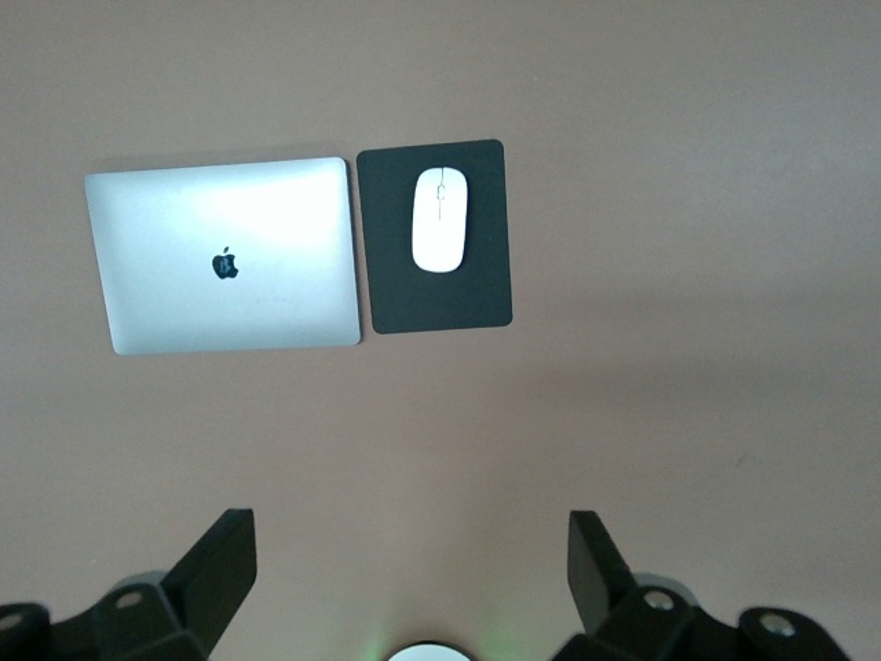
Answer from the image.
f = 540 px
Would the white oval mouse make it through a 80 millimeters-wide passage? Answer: yes
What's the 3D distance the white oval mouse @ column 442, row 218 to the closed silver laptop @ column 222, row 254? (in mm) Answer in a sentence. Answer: A string stretched from the white oval mouse to the closed silver laptop would measure 258 millimeters.
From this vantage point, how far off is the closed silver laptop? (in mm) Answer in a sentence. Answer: From the look of it, the closed silver laptop is 612 millimeters from the camera.
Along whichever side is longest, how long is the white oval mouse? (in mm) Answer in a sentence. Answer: Physically, the white oval mouse is about 114 millimeters in length.
